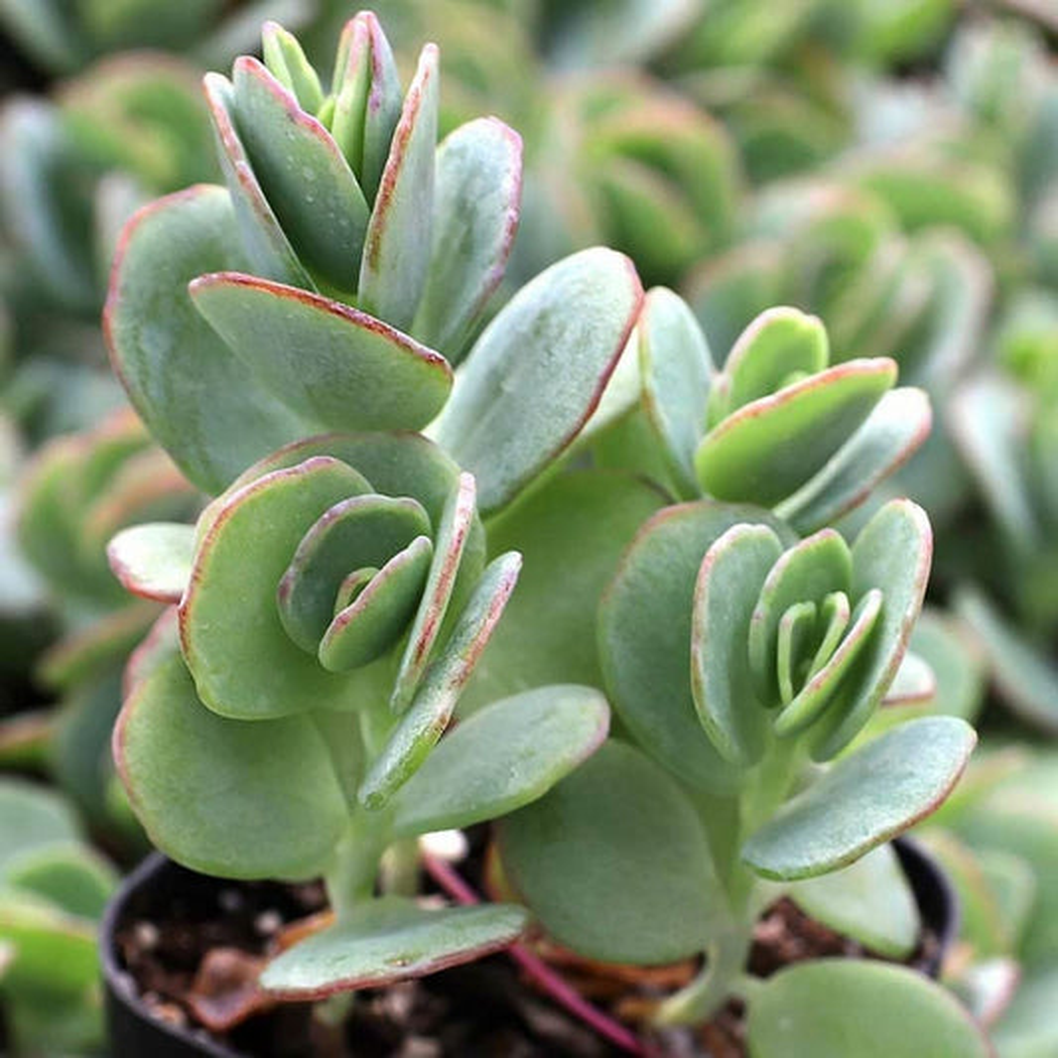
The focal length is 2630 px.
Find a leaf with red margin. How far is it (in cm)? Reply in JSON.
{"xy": [187, 344], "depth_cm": 27.2}
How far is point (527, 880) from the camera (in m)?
0.263
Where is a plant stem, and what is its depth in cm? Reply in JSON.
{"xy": [739, 896], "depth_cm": 27.3}
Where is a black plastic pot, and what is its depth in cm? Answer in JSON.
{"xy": [183, 886], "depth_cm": 30.8}
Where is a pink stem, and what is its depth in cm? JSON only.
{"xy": [540, 967], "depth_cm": 29.5}
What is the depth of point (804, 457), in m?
0.264
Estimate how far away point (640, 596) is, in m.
0.260
